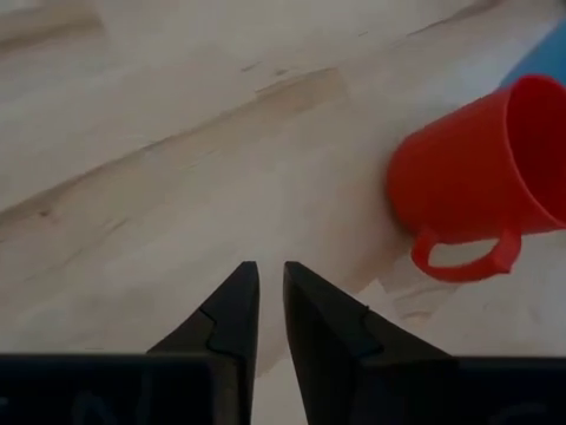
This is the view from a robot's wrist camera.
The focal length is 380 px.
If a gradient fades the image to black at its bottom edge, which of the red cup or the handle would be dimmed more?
the handle
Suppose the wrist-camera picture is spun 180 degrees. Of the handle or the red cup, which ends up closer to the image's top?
the handle
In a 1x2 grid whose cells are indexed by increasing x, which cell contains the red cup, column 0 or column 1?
column 1
